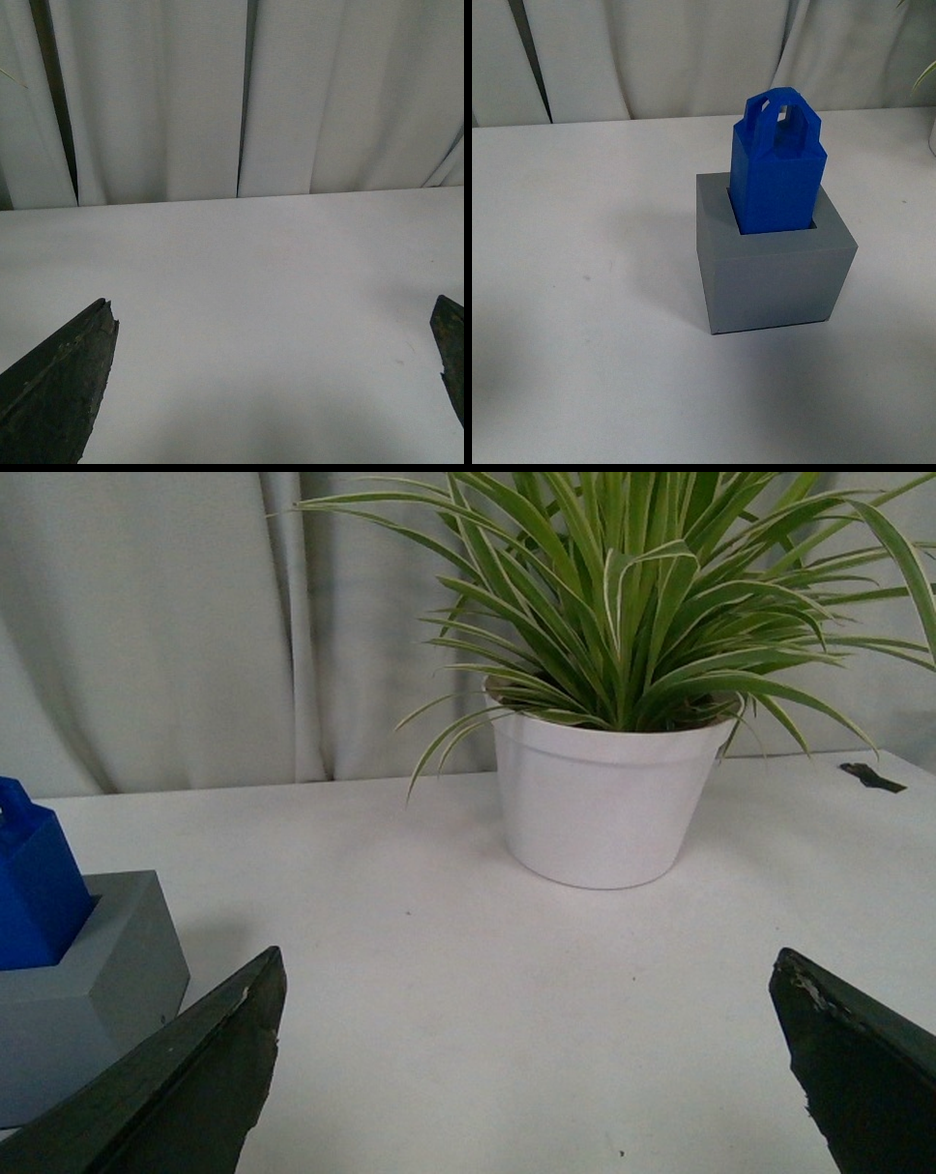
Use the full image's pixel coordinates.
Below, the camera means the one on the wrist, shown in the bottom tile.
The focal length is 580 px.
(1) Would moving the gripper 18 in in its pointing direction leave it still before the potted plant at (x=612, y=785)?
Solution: nope
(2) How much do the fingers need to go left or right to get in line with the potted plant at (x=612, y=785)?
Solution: right by 3.3 in
